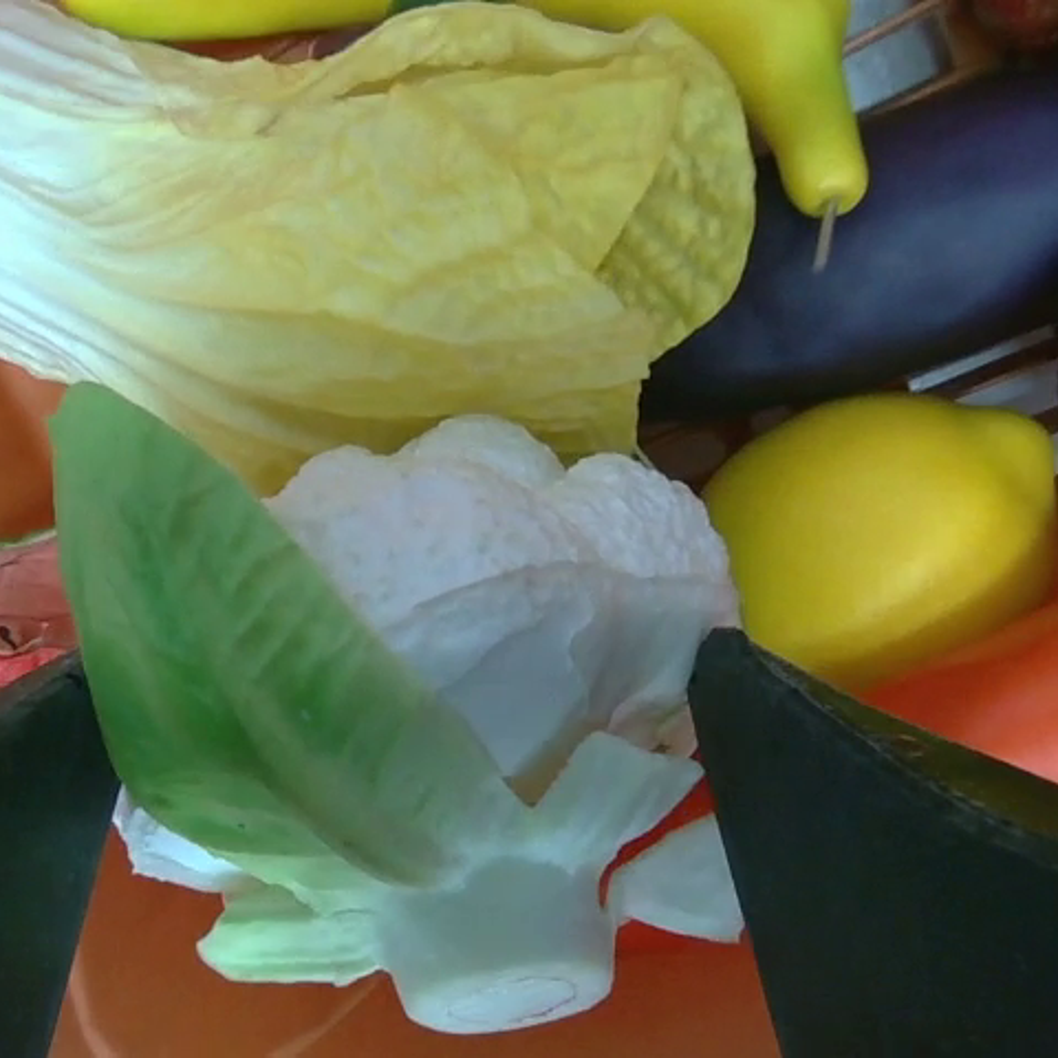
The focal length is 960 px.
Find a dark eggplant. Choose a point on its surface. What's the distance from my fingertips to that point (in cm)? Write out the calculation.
Where the fingertips would meet: pixel (403, 644), depth ≈ 14.9 cm
Dark eggplant: pixel (1026, 164), depth ≈ 16.3 cm
Ahead = object depth − fingertip depth = 16.3 − 14.9 = 1.4 cm
Right of the fingertips ≈ 10.8 cm
Down from the fingertips ≈ -8.1 cm
Total distance = √(ahead² + right² + down²) = √(1.4² + 10.8² + (-8.1)²) = 13.6 cm
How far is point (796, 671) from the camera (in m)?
0.119
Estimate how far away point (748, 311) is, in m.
0.185
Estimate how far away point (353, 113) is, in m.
0.154
